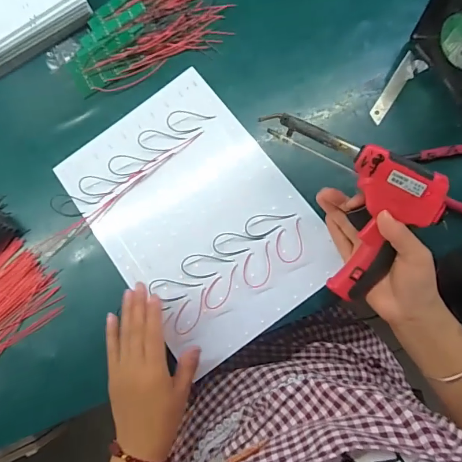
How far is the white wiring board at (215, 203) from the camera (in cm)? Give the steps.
Endpoints: (122, 118), (275, 322)
Physical span ≈ 31.2 cm
Span in the image = √((275 − 122)² + (322 − 118)²) = 255 px
Focal length ≈ 390 px
Distance = focal length × physical span / span in the image = 390 × 31.2 / 255 = 47.7 cm
